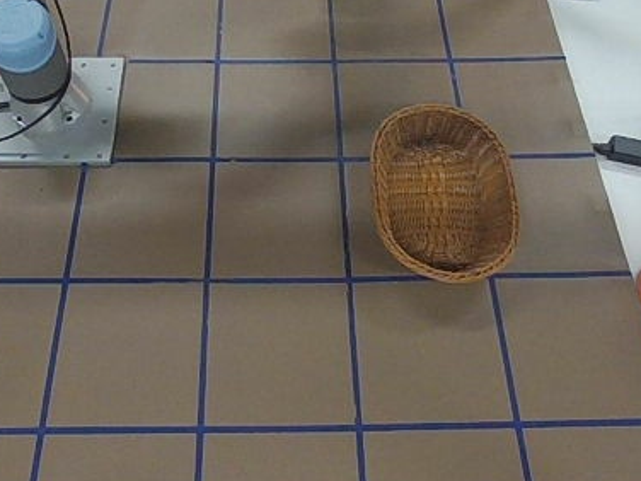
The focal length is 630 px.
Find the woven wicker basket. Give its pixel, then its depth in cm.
(445, 188), 112.7 cm
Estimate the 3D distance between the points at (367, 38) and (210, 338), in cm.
71.0
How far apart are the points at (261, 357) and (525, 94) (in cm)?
73.8
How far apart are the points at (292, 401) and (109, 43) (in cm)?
81.6
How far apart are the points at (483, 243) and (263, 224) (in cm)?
37.9
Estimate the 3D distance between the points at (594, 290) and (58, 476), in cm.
89.3
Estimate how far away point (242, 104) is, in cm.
124.7
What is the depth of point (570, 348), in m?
1.000
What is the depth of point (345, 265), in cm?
107.4
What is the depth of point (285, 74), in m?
1.284
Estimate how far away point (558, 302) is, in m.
1.035
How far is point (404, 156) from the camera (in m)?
1.167
